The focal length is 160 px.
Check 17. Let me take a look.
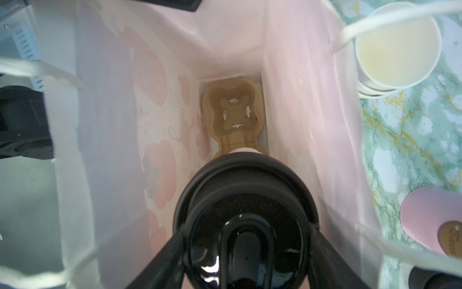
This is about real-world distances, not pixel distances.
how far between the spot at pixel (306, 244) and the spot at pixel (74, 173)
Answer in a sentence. The distance from the spot at pixel (306, 244) to the spot at pixel (74, 173) is 110mm.
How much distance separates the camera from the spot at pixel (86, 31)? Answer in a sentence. Seen from the camera, the spot at pixel (86, 31) lies at a depth of 79mm.
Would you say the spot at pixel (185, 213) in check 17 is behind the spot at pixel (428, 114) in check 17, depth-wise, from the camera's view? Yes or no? No.
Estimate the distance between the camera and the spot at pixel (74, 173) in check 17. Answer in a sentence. The spot at pixel (74, 173) in check 17 has a depth from the camera of 70mm.
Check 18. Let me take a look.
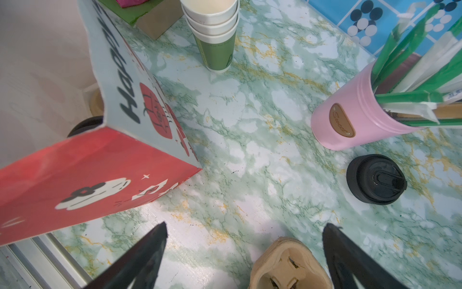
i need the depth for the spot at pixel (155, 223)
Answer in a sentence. In camera coordinates, the spot at pixel (155, 223) has a depth of 289mm.
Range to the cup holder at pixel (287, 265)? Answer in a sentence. The cup holder at pixel (287, 265) has a depth from the camera of 272mm.
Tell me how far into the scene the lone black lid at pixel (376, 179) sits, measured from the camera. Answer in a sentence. The camera is separated from the lone black lid at pixel (376, 179) by 303mm.
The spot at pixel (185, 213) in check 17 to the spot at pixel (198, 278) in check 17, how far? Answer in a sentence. The direct distance between the spot at pixel (185, 213) in check 17 and the spot at pixel (198, 278) in check 17 works out to 30mm.
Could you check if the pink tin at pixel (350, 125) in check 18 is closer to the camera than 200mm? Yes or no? No.
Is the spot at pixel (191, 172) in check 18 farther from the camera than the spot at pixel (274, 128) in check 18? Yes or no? No.
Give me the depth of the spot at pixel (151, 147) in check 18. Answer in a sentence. Looking through the camera, the spot at pixel (151, 147) in check 18 is about 96mm away.
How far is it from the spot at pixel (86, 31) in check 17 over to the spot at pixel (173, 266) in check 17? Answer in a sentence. Measured point to point, the spot at pixel (86, 31) in check 17 and the spot at pixel (173, 266) in check 17 are 110mm apart.
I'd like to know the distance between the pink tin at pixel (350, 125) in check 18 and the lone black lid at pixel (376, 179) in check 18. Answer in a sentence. The direct distance between the pink tin at pixel (350, 125) in check 18 and the lone black lid at pixel (376, 179) in check 18 works out to 133mm.
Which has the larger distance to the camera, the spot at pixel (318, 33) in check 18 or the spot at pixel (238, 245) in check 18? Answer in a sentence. Of the spot at pixel (318, 33) in check 18 and the spot at pixel (238, 245) in check 18, the one farther from the camera is the spot at pixel (318, 33) in check 18.
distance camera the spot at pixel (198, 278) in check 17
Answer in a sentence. The picture puts the spot at pixel (198, 278) in check 17 at a depth of 80mm.
